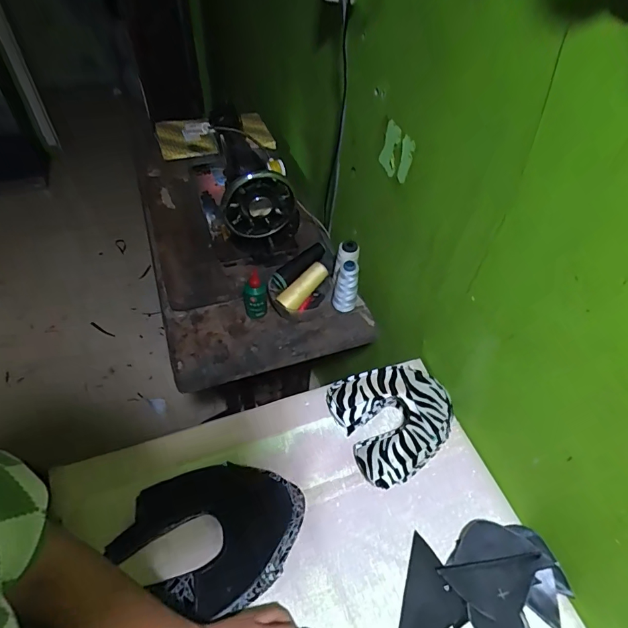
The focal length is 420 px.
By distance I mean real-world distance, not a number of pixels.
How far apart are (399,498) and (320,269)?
0.427m

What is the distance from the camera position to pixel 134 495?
61.0 centimetres

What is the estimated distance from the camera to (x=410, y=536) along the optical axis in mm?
594

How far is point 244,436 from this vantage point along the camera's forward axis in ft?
2.201

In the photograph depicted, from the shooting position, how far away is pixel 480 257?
58.3cm

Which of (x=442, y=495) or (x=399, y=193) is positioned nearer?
(x=442, y=495)

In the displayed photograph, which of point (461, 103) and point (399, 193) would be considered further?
point (399, 193)

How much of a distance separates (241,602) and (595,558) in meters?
0.423

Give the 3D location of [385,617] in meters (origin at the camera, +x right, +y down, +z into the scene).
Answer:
(0.090, 0.379, 0.531)

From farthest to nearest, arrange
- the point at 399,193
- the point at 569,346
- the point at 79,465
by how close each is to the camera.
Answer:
the point at 399,193 > the point at 79,465 > the point at 569,346

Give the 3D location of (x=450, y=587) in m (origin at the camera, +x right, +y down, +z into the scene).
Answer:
(0.176, 0.354, 0.549)

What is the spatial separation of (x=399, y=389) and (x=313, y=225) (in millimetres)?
500

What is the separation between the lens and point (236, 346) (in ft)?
2.610

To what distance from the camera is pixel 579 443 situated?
1.570 ft

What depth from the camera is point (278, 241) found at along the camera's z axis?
88.7cm

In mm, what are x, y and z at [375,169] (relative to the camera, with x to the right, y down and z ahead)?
(127, -294, 868)

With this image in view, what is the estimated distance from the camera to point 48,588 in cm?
32.6

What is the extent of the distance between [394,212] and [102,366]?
160.5 centimetres

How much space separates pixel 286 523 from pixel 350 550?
0.323ft

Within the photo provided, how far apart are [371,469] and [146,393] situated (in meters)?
1.229

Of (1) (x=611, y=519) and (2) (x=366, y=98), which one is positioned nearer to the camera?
(1) (x=611, y=519)

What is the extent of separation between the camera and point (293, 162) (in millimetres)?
1183

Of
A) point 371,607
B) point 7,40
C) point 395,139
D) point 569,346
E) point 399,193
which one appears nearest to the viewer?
point 569,346
